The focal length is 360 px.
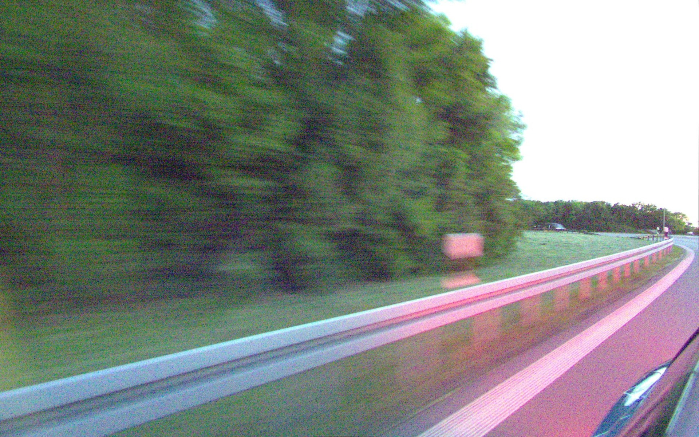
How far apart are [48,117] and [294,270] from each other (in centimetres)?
533

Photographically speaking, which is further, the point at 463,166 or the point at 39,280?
the point at 463,166

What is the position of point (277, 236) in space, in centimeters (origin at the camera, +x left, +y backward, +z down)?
(152, -815, 48)

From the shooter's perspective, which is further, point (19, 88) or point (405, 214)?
point (405, 214)

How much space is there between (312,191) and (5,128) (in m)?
5.16

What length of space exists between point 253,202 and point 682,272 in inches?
483

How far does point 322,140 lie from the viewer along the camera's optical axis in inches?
328

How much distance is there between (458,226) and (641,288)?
4877mm

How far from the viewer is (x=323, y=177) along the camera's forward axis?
8.06 meters

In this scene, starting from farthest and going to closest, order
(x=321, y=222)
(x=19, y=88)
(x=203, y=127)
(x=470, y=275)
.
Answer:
(x=470, y=275), (x=321, y=222), (x=203, y=127), (x=19, y=88)

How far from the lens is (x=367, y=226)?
966 centimetres

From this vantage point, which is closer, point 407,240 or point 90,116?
point 90,116

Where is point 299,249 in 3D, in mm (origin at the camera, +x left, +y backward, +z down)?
(954, -7510, 697)

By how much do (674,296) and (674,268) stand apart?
5.81 meters

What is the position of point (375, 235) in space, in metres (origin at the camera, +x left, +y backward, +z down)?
(-0.81, -9.66, 0.54)

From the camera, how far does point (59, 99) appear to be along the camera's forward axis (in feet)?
18.9

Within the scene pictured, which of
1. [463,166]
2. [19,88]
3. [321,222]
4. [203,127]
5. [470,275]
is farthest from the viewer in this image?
[463,166]

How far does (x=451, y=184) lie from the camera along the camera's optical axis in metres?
12.6

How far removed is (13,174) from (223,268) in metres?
3.27

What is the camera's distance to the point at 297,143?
9.78 m

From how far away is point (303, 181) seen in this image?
7.84 meters

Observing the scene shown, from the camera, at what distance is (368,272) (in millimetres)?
9723

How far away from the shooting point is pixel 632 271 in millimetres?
10699
